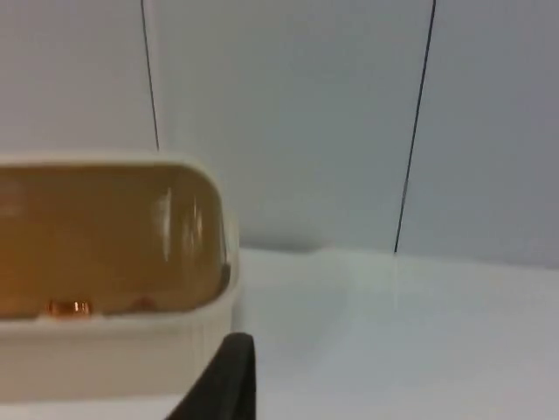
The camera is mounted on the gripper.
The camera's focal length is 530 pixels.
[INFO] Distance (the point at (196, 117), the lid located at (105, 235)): 31.1cm
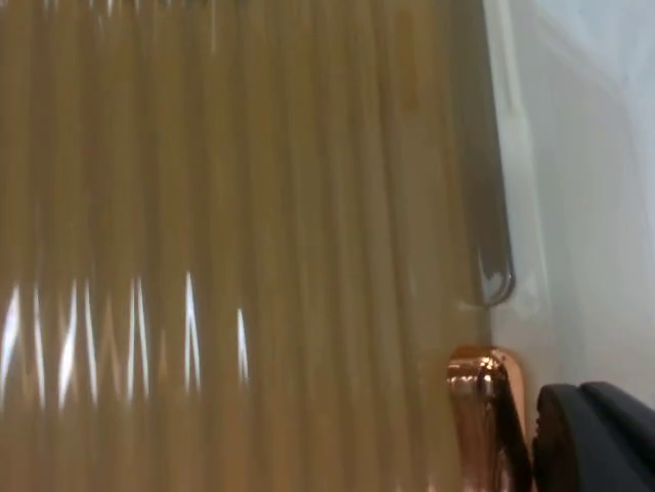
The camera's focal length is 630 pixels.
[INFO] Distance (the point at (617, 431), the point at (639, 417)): 0.6cm
